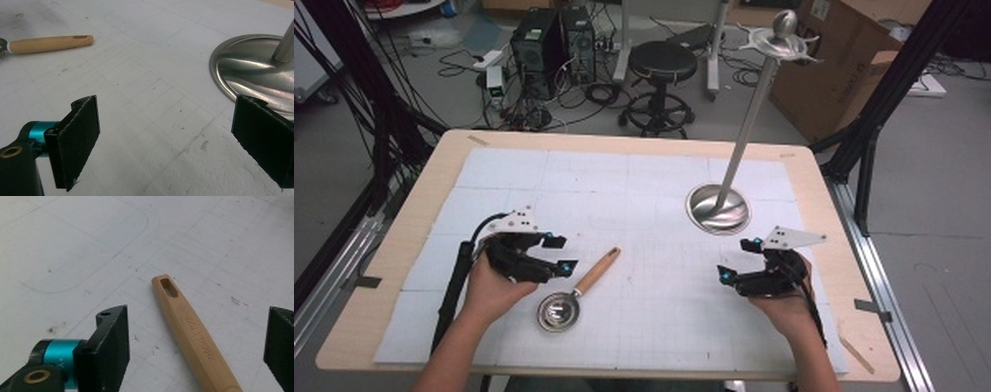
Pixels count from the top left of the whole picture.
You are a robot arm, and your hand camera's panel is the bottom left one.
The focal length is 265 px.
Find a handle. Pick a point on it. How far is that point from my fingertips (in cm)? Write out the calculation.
Where the fingertips would meet: pixel (195, 330), depth ≈ 11.4 cm
Handle: pixel (197, 343), depth ≈ 17.5 cm
Forward = object depth - fingertip depth = 17.5 - 11.4 = 6.1 cm
Right of the fingertips ≈ 0.7 cm
Down from the fingertips ≈ 1.3 cm
Total distance = √(forward² + right² + down²) = √(6.1² + 0.7² + 1.3²) = 6.3 cm
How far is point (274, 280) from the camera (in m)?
0.25
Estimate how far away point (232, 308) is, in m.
0.22
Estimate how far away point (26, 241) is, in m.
0.23
